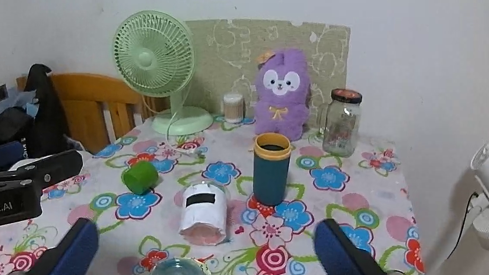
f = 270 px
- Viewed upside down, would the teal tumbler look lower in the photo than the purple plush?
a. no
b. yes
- a
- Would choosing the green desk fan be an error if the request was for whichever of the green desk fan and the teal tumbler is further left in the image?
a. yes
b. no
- b
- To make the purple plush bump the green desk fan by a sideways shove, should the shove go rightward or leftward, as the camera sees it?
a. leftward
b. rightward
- a
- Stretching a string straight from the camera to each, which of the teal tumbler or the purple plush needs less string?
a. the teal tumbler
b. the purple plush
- a
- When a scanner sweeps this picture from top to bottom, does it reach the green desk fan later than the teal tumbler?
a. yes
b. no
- b
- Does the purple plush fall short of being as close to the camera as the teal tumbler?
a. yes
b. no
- a
